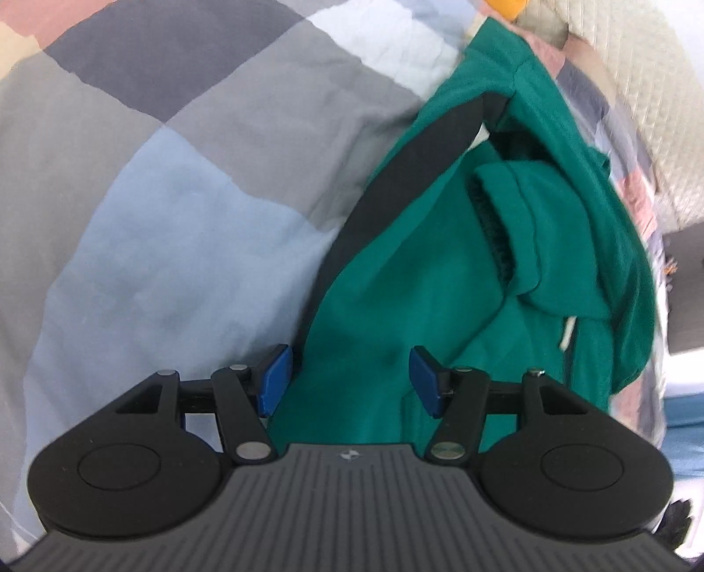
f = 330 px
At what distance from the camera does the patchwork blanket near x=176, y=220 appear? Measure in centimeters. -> approx. 15.9 cm
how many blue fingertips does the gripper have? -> the gripper has two blue fingertips.
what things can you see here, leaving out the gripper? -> there's a green garment with a dark stripe, a patchwork bedspread and some quilted pale fabric.
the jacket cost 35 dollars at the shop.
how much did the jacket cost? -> 35 dollars
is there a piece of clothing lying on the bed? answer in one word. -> yes
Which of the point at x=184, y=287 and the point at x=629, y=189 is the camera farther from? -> the point at x=629, y=189
